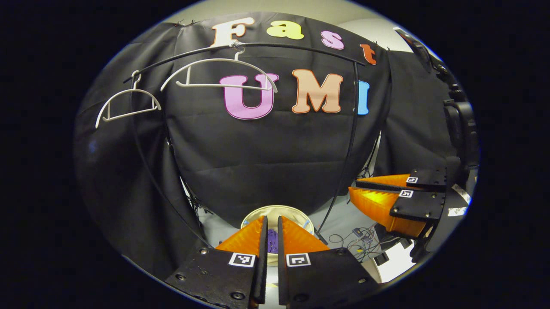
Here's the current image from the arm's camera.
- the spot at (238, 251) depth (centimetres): 7.2
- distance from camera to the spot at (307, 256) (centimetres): 6.1
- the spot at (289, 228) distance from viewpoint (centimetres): 11.9
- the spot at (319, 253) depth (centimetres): 6.3
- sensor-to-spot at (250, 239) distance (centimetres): 9.2
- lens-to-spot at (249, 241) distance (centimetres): 8.8
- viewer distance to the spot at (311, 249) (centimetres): 7.7
